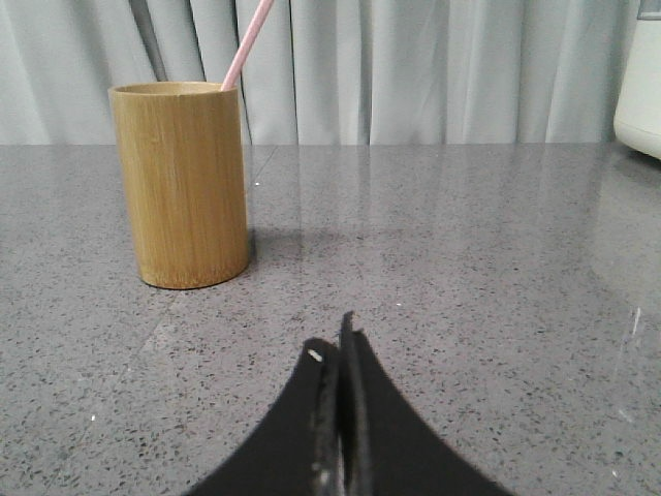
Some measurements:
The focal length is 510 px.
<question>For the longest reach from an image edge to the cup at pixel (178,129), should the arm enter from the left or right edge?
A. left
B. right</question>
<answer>B.</answer>
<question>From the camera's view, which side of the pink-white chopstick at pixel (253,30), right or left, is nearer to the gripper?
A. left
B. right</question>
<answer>B.</answer>
